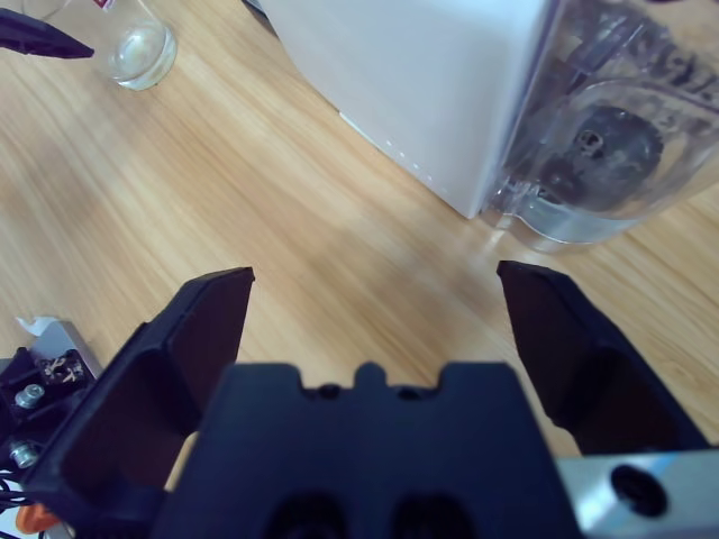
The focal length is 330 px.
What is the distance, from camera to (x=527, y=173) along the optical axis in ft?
0.459

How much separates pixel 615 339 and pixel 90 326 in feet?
1.125

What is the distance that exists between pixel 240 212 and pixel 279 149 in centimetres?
5.6

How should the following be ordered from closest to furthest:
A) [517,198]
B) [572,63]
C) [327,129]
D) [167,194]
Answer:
[572,63]
[517,198]
[327,129]
[167,194]

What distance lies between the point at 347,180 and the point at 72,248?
0.248 m

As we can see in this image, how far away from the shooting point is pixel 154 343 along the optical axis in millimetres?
72

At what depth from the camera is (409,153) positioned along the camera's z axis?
0.198 m

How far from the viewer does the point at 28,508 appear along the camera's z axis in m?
0.230

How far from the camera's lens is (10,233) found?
0.989ft

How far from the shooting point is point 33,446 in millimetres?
224

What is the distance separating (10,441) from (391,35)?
33.4 cm

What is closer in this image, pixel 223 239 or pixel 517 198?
pixel 517 198

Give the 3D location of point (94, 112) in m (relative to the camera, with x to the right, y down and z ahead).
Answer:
(-0.249, -0.158, 0.298)

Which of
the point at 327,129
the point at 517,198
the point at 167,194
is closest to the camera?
the point at 517,198

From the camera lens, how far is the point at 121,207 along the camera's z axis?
0.278 meters

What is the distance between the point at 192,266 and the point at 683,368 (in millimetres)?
327

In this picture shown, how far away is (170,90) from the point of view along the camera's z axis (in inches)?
11.14

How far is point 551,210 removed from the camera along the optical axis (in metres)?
0.155

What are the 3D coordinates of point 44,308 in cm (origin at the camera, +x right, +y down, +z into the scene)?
(-27.9, 2.0, 28.1)

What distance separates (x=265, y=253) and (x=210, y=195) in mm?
69

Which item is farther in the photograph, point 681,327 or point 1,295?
point 1,295

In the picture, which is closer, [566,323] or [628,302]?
[566,323]

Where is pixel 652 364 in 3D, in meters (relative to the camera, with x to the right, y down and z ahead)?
(0.162, 0.045, 0.187)
